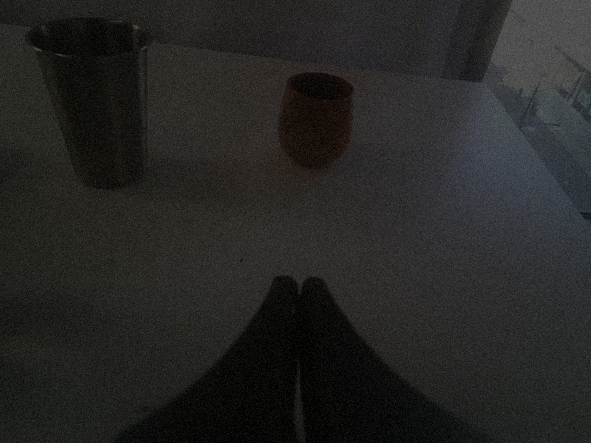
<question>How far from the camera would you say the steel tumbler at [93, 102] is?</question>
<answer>Close to 13.2 in.</answer>
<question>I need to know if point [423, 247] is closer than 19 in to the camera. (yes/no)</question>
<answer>Yes</answer>
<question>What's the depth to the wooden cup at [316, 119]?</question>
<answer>It's about 16.4 in away.</answer>
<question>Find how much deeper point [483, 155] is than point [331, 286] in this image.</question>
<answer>Close to 8.0 in.</answer>
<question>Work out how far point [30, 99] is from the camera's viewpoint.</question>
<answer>Depth: 20.5 in.</answer>
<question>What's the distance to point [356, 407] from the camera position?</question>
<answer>2.5 in from the camera.</answer>
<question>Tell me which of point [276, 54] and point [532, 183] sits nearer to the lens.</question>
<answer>That's point [532, 183].</answer>
